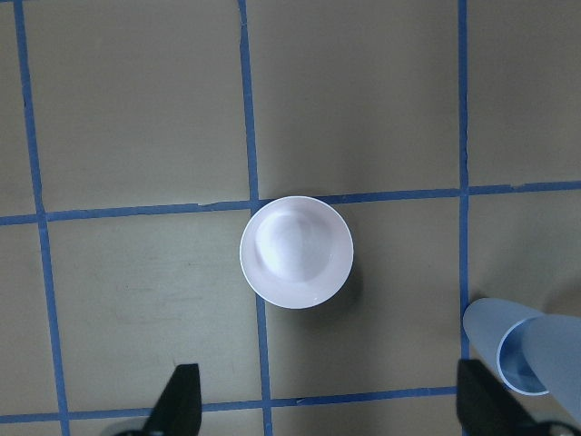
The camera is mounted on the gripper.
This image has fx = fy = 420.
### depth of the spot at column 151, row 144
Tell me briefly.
46.7 centimetres from the camera.

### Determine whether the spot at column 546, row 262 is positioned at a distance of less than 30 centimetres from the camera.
no

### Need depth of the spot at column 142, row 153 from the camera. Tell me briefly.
Close to 46.8 centimetres.

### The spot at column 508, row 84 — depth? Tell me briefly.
Roughly 47.0 centimetres.

